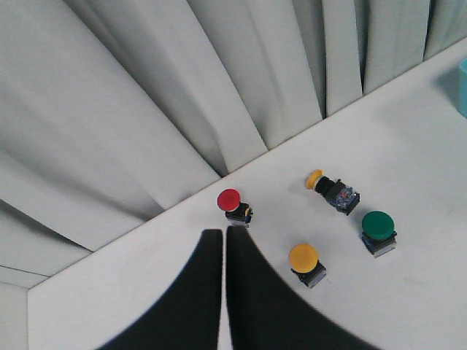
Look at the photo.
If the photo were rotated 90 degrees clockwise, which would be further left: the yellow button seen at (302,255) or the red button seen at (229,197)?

the yellow button

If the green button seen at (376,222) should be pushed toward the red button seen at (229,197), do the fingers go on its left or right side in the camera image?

right

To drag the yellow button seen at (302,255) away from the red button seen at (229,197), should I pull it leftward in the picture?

no

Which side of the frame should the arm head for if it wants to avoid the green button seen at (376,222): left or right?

left

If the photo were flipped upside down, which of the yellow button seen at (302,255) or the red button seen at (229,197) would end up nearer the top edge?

the yellow button

